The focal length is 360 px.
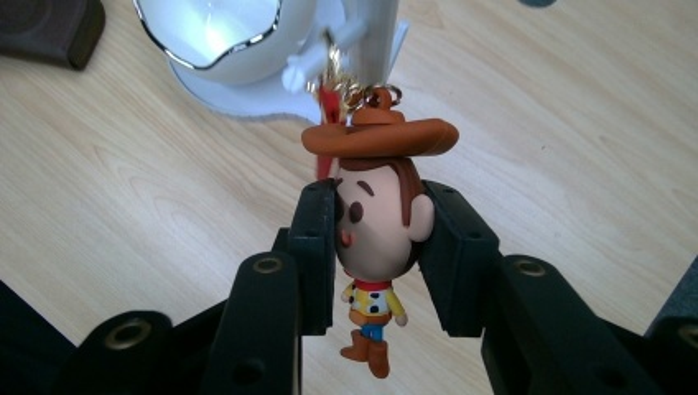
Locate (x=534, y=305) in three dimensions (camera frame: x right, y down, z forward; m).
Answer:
(0.032, 0.019, 0.061)

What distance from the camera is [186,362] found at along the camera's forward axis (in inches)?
2.47

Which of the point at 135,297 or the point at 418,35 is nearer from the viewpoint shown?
the point at 135,297

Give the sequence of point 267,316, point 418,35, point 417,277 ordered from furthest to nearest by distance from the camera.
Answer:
point 418,35 → point 417,277 → point 267,316

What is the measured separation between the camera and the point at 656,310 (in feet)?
0.978

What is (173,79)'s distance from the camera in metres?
0.331

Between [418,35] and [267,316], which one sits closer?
[267,316]

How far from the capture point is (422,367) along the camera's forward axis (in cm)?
29.7

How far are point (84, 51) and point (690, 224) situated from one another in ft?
1.833

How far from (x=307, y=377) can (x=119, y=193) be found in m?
0.232

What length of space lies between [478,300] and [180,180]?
0.303 metres

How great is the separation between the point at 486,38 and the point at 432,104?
0.270 ft

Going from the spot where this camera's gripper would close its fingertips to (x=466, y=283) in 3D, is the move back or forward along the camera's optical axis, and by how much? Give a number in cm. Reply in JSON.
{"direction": "back", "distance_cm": 3.4}

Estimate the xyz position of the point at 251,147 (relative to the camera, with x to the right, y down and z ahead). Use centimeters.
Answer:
(-8.7, -4.5, 32.2)

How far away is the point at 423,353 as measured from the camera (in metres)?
0.298

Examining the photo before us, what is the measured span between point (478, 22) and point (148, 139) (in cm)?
32.3

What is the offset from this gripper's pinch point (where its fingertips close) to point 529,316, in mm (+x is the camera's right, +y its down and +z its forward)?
(21, 13, -54)

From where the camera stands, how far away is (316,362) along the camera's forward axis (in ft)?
0.980

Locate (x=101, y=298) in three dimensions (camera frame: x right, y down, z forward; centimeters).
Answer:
(-21.5, 8.8, 30.9)

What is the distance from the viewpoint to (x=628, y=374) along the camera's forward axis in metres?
0.048

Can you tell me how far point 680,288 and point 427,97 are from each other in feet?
0.894

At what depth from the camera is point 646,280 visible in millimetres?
301

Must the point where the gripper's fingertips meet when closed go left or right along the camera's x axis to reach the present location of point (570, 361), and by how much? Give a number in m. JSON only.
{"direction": "right", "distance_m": 0.022}

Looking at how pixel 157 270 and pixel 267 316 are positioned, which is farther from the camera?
pixel 157 270

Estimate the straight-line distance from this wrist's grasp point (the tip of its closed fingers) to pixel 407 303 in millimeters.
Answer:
212

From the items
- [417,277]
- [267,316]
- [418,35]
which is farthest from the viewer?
[418,35]

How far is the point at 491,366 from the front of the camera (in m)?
0.074
